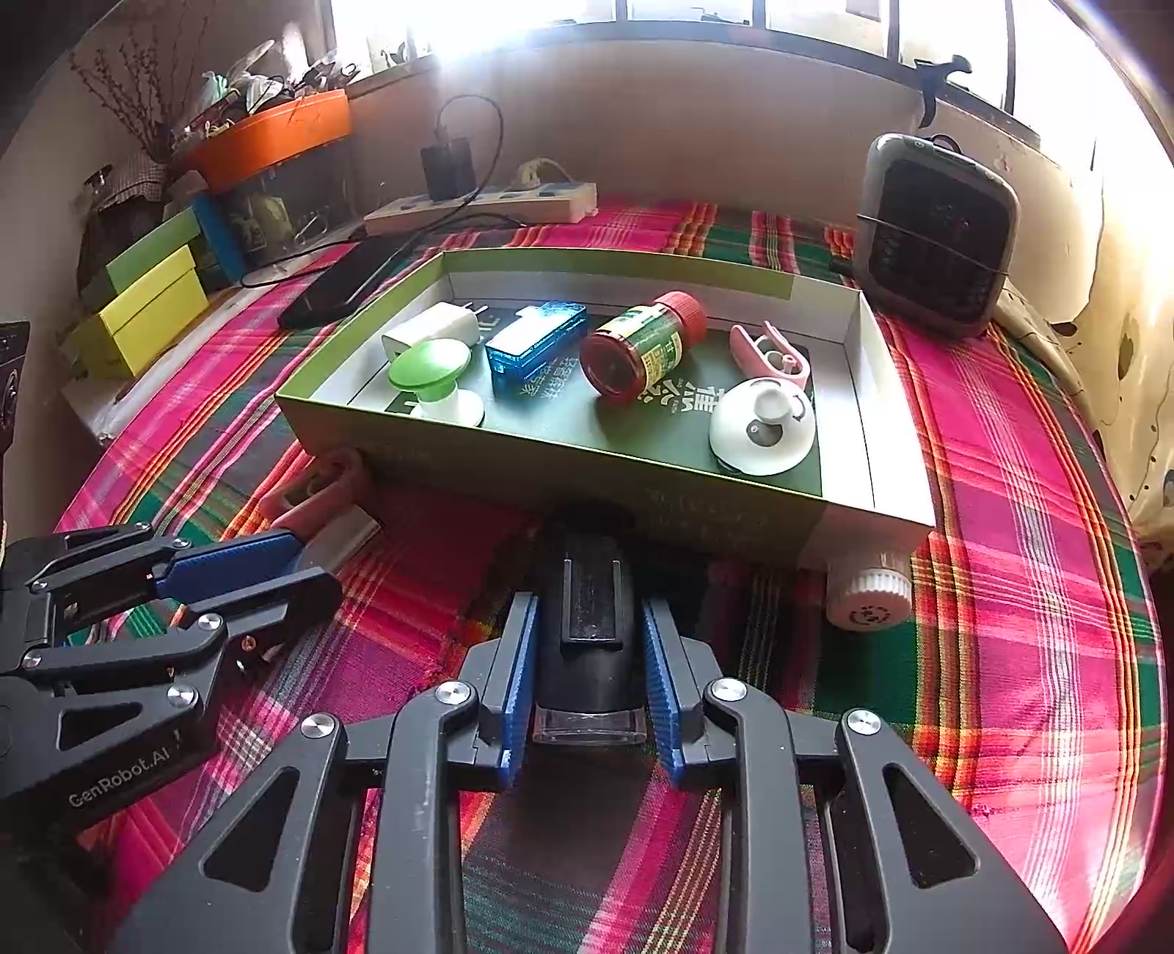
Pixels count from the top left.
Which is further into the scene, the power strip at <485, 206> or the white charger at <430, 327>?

the power strip

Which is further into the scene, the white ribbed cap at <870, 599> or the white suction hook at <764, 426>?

the white suction hook

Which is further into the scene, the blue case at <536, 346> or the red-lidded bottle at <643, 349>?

the blue case

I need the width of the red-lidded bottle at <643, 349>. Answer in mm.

about 31 mm

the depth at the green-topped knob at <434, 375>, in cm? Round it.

about 15 cm

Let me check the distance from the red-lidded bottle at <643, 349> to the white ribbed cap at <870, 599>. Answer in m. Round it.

about 0.12 m

